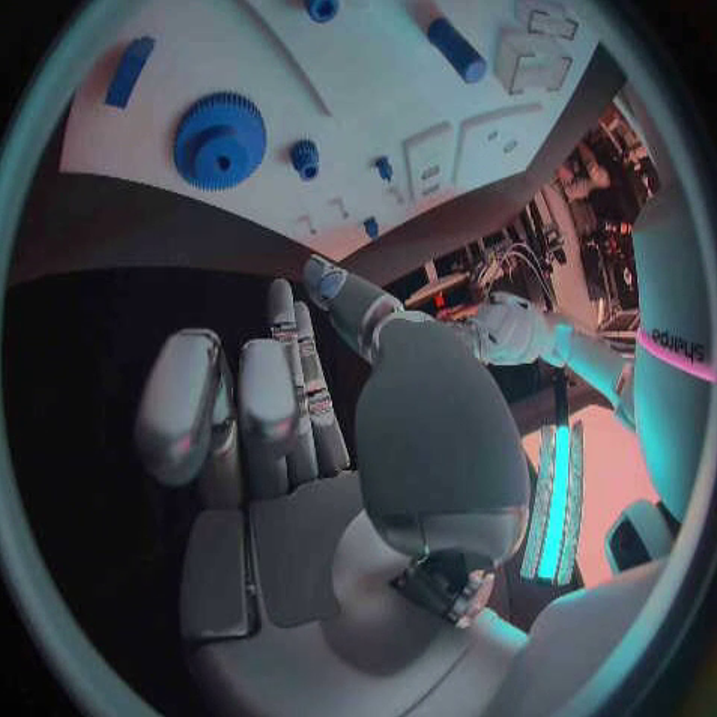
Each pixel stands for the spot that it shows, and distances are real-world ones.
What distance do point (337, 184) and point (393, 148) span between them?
6.4 cm

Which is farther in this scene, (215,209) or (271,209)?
(271,209)

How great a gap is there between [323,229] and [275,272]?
0.105 metres

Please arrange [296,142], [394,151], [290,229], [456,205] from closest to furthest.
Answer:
[296,142]
[394,151]
[290,229]
[456,205]

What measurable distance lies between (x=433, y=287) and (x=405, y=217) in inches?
55.89

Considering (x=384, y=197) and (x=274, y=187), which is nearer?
(x=274, y=187)

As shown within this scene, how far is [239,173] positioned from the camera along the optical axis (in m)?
0.098

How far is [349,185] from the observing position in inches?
7.43

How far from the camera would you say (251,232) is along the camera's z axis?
0.188m

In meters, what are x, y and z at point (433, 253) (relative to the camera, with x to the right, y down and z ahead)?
(0.231, -0.257, 0.567)

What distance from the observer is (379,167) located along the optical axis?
16.9 centimetres

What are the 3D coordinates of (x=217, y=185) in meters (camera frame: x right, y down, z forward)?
(-0.094, -0.093, 0.096)

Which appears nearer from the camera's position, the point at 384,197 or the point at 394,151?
the point at 394,151

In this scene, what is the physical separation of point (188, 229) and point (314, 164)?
0.124 meters

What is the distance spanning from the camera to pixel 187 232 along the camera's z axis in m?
0.131

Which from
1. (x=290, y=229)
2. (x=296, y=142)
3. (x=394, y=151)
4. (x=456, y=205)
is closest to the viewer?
(x=296, y=142)

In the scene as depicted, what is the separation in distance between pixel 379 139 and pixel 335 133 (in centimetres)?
4.4

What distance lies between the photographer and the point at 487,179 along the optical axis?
0.241 meters

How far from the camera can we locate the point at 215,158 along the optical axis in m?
0.077

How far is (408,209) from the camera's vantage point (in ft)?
0.923

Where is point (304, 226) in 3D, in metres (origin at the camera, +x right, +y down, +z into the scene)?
(-0.066, -0.131, 0.224)

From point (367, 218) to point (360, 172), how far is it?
0.094 meters

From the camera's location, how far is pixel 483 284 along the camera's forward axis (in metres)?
1.495
